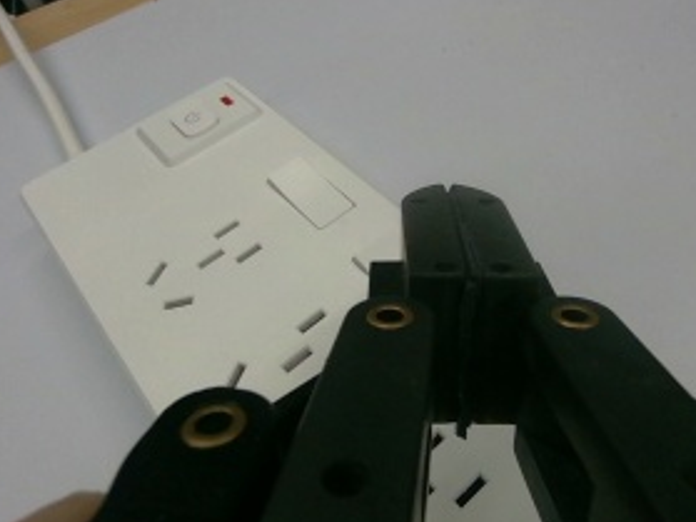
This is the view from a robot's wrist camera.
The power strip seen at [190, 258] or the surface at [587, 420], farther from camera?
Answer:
The power strip seen at [190, 258]
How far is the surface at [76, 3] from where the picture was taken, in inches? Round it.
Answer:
14 in
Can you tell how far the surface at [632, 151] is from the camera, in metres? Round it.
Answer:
0.19 m
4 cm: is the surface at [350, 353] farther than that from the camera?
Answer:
Yes
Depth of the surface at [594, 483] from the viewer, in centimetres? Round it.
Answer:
6 cm
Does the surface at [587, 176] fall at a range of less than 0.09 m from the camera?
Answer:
No
